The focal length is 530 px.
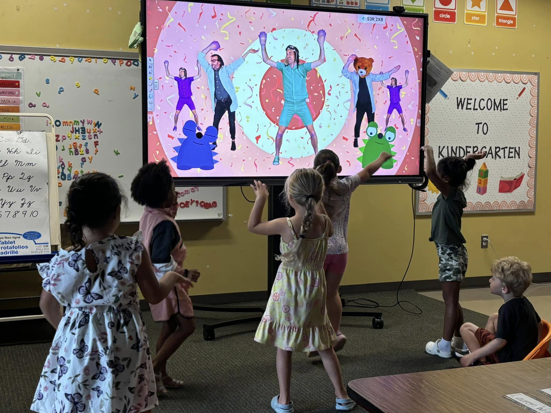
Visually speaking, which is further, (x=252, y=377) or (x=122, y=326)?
(x=252, y=377)

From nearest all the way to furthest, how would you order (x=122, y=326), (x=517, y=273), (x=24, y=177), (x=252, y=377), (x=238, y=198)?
(x=122, y=326), (x=517, y=273), (x=252, y=377), (x=24, y=177), (x=238, y=198)

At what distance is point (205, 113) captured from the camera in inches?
119

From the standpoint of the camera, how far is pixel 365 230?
4.41 meters

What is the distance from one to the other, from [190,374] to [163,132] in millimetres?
1300

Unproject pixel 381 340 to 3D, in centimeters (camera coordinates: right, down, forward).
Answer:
(64, 81, 321)

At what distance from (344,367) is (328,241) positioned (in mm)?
693

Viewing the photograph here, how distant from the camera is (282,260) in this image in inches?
86.0

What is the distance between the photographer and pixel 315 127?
321 centimetres

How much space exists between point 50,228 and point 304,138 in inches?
63.6

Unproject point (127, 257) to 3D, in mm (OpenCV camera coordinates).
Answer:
(-417, 143, 1502)

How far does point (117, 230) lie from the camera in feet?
12.0

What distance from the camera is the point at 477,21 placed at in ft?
15.0

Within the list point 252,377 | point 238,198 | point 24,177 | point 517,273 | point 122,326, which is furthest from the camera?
point 238,198

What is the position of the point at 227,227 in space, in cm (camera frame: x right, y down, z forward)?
(-36, 16, 402)

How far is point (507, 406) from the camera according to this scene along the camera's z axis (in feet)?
3.11

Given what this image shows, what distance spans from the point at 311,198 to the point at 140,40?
4.70 ft

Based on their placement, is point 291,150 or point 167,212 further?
point 291,150

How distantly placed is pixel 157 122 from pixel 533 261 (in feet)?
12.2

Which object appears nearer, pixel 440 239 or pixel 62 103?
pixel 440 239

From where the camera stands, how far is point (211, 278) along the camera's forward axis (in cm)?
402

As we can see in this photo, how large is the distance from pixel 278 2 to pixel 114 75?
1353 mm

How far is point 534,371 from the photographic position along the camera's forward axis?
44.7 inches
